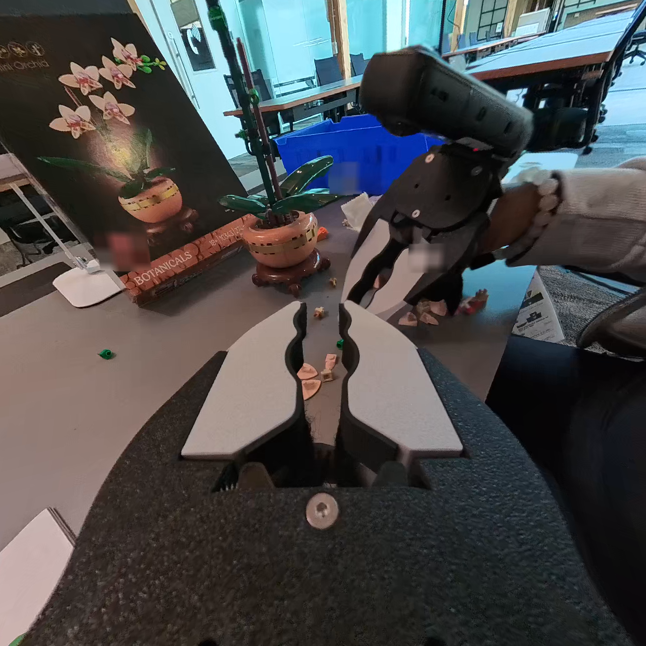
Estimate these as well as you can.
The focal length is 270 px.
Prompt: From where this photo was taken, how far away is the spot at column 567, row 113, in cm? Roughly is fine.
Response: 146 centimeters

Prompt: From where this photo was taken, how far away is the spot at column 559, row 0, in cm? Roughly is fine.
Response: 417 centimeters

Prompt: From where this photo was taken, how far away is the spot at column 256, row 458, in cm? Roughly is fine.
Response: 6 centimeters

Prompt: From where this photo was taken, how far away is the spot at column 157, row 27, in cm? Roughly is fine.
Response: 359 centimeters

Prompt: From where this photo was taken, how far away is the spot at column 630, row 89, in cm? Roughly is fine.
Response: 362 centimeters

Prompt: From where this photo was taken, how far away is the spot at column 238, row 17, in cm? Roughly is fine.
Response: 429 centimeters

